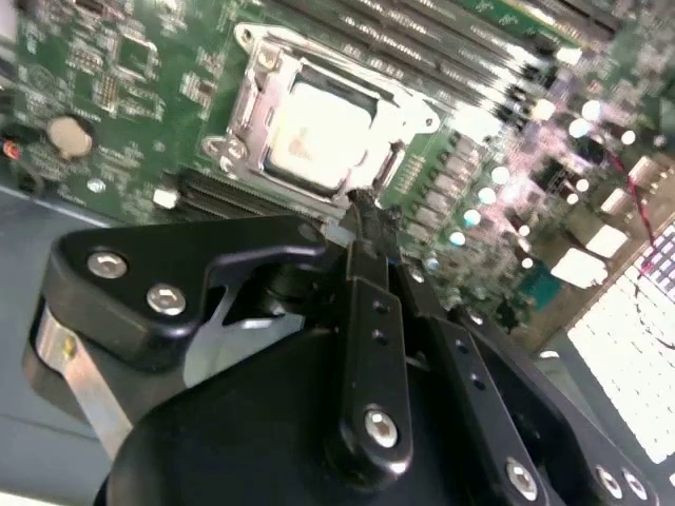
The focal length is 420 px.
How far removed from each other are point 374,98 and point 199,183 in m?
0.100

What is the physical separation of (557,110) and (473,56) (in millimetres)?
51

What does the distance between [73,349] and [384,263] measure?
3.00 inches

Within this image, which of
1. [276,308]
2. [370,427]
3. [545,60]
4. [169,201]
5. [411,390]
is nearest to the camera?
[370,427]

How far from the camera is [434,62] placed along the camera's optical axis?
19.0cm

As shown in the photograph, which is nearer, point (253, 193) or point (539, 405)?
point (539, 405)

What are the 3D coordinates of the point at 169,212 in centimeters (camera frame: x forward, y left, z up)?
(21.8, 8.7, 2.0)

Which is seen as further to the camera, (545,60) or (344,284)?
(545,60)

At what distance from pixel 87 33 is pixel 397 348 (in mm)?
201

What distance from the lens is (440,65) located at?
7.52 inches

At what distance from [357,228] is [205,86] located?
4.53 inches

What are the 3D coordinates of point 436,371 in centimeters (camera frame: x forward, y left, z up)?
(8.8, -2.1, -2.5)

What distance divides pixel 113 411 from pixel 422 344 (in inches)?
2.53

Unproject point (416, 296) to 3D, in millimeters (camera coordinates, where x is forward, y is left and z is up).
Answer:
(111, -21, -12)

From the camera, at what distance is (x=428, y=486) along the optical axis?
65 mm

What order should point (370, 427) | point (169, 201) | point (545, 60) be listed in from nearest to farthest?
point (370, 427), point (545, 60), point (169, 201)

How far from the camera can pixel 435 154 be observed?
8.44 inches

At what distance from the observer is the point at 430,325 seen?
98 millimetres

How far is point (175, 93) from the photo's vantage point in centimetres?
20.0

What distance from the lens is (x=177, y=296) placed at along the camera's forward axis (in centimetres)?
7.3

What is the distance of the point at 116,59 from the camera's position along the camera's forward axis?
0.193m

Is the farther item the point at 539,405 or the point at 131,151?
the point at 131,151

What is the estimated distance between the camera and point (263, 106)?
0.197m
